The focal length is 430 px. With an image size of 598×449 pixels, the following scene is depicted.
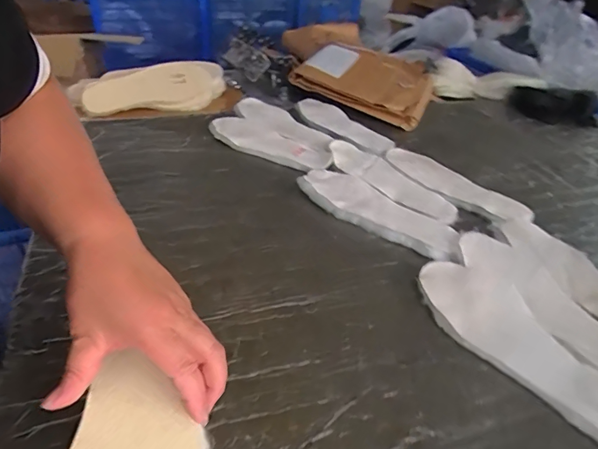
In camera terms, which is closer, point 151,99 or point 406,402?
point 406,402

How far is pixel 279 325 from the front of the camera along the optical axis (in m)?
0.448

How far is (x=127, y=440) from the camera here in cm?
29.6

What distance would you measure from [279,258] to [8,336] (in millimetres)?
290

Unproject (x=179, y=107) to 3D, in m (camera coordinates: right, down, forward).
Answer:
(-0.257, -0.251, 0.916)

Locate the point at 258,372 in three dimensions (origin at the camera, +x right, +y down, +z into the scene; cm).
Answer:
(-3.8, 13.9, 40.0)

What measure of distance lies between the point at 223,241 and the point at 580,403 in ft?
1.375

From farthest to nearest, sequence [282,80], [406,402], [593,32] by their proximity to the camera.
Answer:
[593,32] → [282,80] → [406,402]

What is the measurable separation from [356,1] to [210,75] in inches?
72.78

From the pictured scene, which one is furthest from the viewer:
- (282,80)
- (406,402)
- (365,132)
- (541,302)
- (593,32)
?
(593,32)

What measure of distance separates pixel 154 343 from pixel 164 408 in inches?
2.23

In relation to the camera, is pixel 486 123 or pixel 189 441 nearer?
pixel 189 441

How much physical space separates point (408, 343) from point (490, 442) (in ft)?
0.379

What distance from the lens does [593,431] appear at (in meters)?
0.370

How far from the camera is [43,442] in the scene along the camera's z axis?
12.70 inches

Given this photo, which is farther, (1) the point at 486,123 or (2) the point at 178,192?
(1) the point at 486,123

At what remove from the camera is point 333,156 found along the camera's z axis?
2.425ft

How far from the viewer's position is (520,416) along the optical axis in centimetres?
38.3

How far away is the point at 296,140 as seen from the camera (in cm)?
79.5

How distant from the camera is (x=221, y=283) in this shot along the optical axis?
491mm

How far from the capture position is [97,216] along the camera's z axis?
0.326 metres

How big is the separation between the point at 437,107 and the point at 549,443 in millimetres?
842

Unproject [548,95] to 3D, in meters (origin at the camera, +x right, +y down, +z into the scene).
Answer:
(0.624, -0.322, 1.062)
